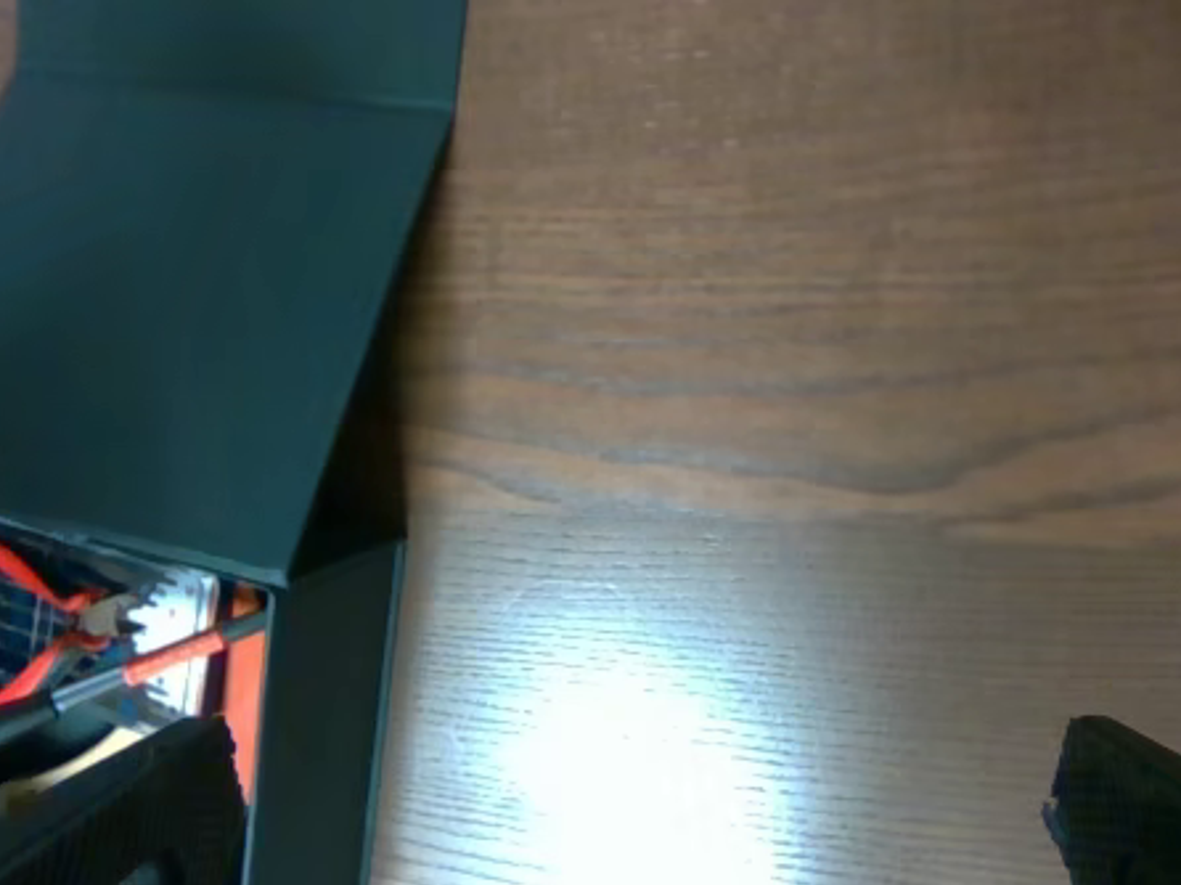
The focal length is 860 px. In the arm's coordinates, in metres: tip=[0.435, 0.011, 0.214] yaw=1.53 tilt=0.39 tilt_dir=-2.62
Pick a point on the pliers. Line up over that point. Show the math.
Pliers: at (101, 610)
Where the gripper would land: (772, 508)
Offset right in the picture ≈ -0.264 m
Offset up in the picture ≈ -0.049 m
Picture right, in the arm's axes = (cos(yaw), sin(yaw)) = (cos(1.53), sin(1.53)) = (0.041, 0.999)
Picture up, in the arm's axes = (-sin(yaw), cos(yaw)) = (-0.999, 0.041)
Move = offset right × picture right + offset up × picture up = -0.264 × (0.041, 0.999) + (-0.049) × (-0.999, 0.041) = (0.038, -0.266) m
Target = tip + move = (0.435, 0.011) + (0.038, -0.266) = (0.473, -0.255) m
Length of the move = √(0.038² + (-0.266)²) = 0.269 m
Already lined up (within 0.02 m)? 0.269 ≥ 0.02, so no
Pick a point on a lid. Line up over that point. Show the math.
Lid: at (96, 388)
Where the gripper would land: (772, 508)
Offset right in the picture ≈ -0.224 m
Offset up in the picture ≈ 0.042 m
Picture right, in the arm's axes = (cos(yaw), sin(yaw)) = (cos(1.53), sin(1.53)) = (0.041, 0.999)
Picture up, in the arm's axes = (-sin(yaw), cos(yaw)) = (-0.999, 0.041)
Move = offset right × picture right + offset up × picture up = -0.224 × (0.041, 0.999) + 0.042 × (-0.999, 0.041) = (-0.051, -0.222) m
Target = tip + move = (0.435, 0.011) + (-0.051, -0.222) = (0.384, -0.211) m
Length of the move = √((-0.051)² + (-0.222)²) = 0.228 m
Already lined up (within 0.02 m)? 0.228 ≥ 0.02, so no
